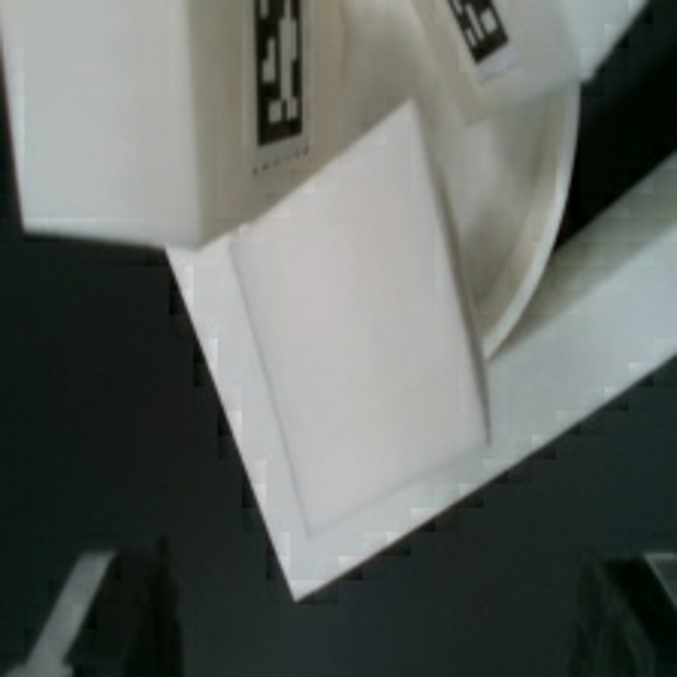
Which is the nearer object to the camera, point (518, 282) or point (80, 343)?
point (518, 282)

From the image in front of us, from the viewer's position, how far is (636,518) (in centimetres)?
18.0

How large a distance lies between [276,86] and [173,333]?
10.5cm

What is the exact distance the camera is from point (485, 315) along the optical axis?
0.495ft

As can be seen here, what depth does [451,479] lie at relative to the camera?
15.4 cm

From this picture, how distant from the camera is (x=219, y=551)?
209mm

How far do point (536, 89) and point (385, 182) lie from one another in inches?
1.32

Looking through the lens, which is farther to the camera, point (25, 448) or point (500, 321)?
point (25, 448)

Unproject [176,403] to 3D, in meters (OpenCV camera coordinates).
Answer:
(-0.069, 0.016, 0.198)

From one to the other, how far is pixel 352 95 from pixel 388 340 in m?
0.088

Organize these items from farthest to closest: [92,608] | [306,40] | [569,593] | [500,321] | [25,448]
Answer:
[25,448], [569,593], [500,321], [306,40], [92,608]

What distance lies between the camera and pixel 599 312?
0.453 feet

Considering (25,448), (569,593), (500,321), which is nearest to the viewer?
(500,321)

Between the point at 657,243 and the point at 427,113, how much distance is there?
0.226 ft

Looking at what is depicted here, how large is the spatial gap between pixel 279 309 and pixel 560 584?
15.5 centimetres

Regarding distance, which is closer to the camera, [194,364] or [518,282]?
[518,282]

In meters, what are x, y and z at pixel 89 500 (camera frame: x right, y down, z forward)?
(-0.113, 0.042, 0.213)

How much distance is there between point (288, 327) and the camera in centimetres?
8.4

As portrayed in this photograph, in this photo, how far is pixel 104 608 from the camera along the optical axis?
2.73 inches

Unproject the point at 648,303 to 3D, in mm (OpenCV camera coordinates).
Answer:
(86, -5, 136)

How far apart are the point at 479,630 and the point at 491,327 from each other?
0.293ft

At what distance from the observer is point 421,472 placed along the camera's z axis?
0.085 metres

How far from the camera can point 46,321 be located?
0.654 ft
